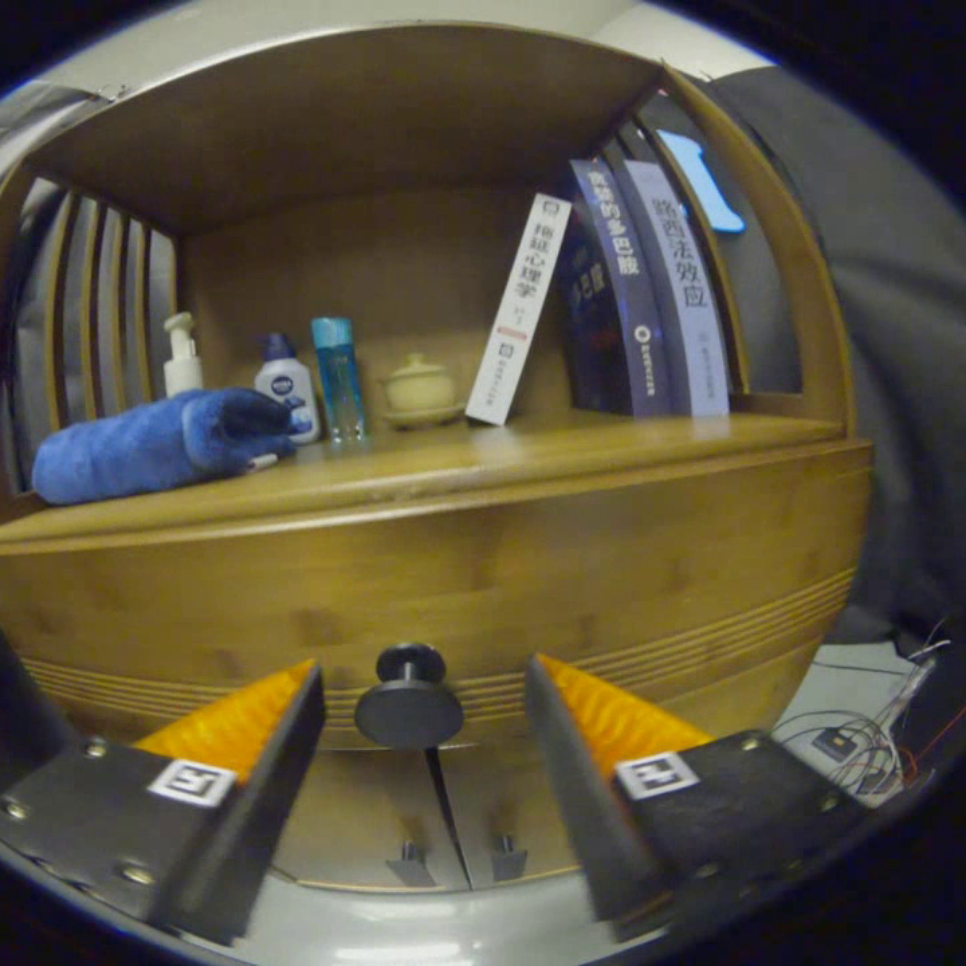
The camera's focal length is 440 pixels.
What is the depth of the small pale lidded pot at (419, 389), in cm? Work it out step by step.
Physical size ~ 6.7 cm
Opposite edges: (383, 397), (453, 385)
Size in pixels = sqrt((453 - 383)**2 + (397 - 385)**2) = 71 px
Depth = focal length * physical size / size in pixels = 440 * 6.7 / 71 = 41.5 cm
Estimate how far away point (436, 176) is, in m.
0.400
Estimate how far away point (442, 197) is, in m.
0.440
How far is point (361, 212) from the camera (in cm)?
44.1
